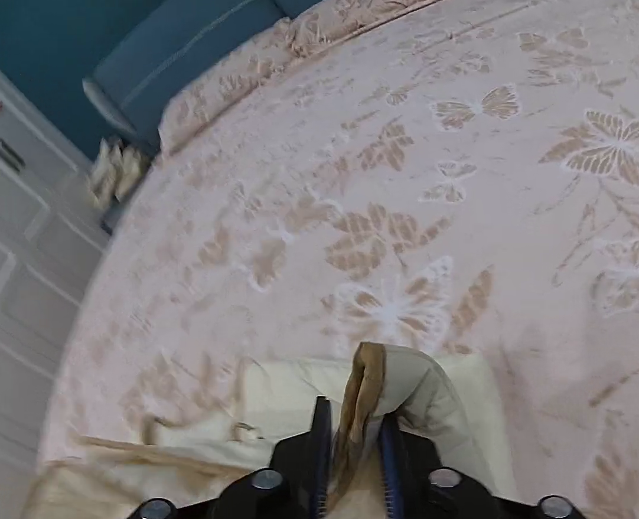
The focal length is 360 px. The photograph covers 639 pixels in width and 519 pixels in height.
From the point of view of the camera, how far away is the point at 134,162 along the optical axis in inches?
67.13

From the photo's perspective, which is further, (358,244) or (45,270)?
(45,270)

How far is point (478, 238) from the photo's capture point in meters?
0.285

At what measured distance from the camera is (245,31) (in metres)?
1.397

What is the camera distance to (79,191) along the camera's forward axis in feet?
5.862

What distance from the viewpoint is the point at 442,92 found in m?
0.490

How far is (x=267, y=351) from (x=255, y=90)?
1.171m

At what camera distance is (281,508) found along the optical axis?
0.064 meters

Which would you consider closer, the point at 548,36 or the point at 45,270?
the point at 548,36

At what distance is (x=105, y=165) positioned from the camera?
1711 millimetres

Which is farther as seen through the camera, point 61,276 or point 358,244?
point 61,276

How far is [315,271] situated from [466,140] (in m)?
0.227

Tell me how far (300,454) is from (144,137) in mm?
1963

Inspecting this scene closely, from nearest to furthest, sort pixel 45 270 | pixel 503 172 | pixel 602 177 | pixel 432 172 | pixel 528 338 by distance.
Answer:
pixel 528 338 → pixel 602 177 → pixel 503 172 → pixel 432 172 → pixel 45 270

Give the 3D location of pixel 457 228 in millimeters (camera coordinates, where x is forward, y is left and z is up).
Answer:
(306, -120, 30)

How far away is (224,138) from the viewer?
3.308ft

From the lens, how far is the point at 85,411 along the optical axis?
529mm

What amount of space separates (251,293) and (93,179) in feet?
6.016

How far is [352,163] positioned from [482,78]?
24.4cm

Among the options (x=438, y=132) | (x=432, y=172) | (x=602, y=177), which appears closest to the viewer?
(x=602, y=177)

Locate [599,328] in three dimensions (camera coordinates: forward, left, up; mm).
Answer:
(180, -177, -37)

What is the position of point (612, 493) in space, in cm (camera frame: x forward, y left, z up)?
(11.6, -15.4, -11.8)

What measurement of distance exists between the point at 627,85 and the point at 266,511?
0.535m
